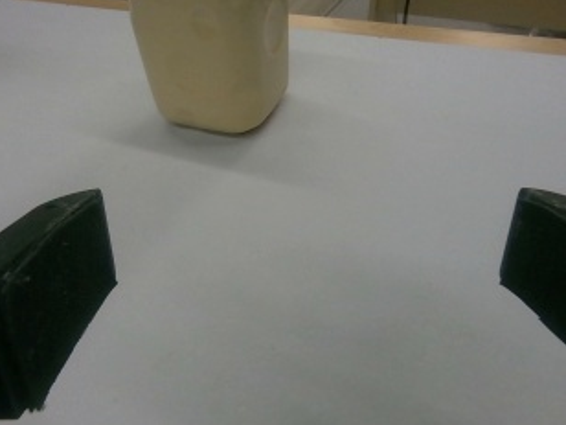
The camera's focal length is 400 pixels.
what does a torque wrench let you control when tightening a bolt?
how much torque is applied
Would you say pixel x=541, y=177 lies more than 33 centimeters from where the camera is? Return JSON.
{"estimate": false}
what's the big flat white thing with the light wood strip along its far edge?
a tabletop or work surface
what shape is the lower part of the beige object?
boxy with rounded corners, narrowing downward
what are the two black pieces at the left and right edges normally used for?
They close together to grip and hold objects.
